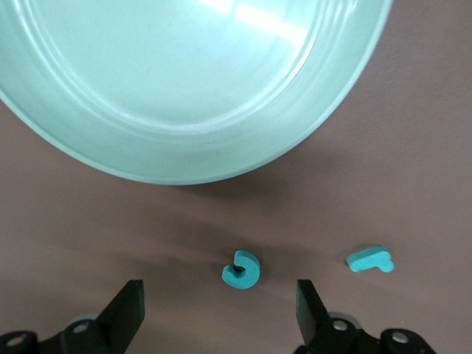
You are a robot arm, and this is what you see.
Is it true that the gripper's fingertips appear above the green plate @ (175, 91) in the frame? no
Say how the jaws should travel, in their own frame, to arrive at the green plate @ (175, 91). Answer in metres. 0.023 to the left; 0.110 up; 0.001 back
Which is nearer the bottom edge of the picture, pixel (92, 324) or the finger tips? pixel (92, 324)
